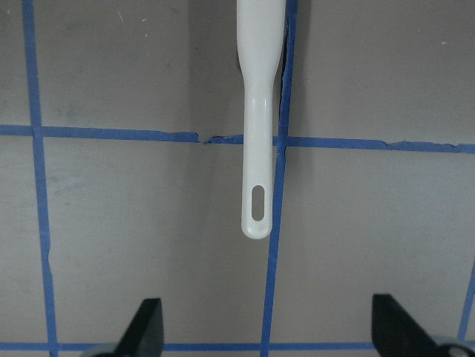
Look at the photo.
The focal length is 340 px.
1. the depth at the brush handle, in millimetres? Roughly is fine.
269 millimetres.
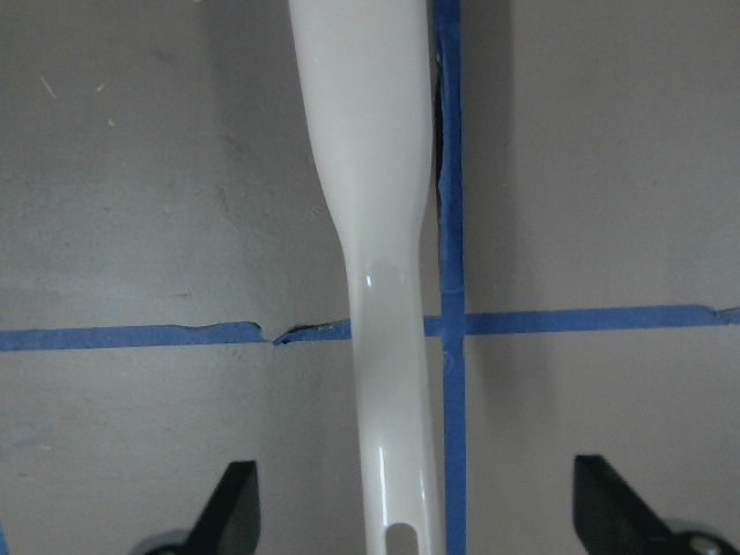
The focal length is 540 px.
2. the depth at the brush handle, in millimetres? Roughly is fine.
152 millimetres.
